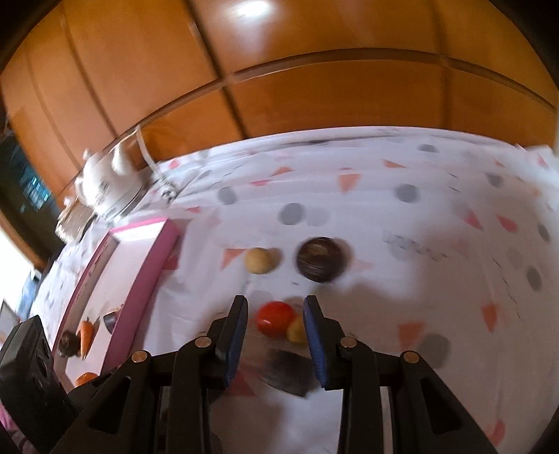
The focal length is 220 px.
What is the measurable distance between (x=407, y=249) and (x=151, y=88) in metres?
0.530

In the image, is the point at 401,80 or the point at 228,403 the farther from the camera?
the point at 401,80

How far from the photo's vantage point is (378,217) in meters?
0.206

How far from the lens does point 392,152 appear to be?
0.857ft

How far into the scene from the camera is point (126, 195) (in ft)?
1.321

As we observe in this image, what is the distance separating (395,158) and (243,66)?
0.286m

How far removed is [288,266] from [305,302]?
0.092 m

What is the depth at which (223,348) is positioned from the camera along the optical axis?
0.238 feet

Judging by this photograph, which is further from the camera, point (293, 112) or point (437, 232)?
point (293, 112)

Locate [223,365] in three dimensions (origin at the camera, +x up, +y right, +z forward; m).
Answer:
(-0.044, -0.018, 0.067)

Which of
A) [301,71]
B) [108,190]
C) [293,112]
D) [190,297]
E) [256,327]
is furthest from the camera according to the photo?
[108,190]

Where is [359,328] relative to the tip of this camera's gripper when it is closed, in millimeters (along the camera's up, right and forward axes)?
(-28, 64, 17)

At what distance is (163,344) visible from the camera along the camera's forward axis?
174 mm

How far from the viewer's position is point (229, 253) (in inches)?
9.15

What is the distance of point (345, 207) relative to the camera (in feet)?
0.746

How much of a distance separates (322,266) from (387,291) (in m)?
0.060

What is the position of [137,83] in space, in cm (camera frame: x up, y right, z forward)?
(35.1, -30.2, 29.8)

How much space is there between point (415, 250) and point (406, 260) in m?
0.015

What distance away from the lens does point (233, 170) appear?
34.6 cm

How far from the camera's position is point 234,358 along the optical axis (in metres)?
0.075

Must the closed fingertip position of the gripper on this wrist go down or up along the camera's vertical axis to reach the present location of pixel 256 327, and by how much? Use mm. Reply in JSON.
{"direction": "down", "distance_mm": 33}

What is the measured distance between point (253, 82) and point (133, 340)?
1.364 ft

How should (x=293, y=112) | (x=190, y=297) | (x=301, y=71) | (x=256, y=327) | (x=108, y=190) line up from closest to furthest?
(x=256, y=327) → (x=190, y=297) → (x=301, y=71) → (x=293, y=112) → (x=108, y=190)

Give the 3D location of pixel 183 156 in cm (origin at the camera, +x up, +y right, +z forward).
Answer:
(18.7, -19.7, 40.5)

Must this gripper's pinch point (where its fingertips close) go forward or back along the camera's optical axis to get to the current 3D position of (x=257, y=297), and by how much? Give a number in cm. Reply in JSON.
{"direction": "forward", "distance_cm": 6.0}

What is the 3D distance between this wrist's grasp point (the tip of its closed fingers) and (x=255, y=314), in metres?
0.057

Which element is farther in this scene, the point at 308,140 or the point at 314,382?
the point at 308,140
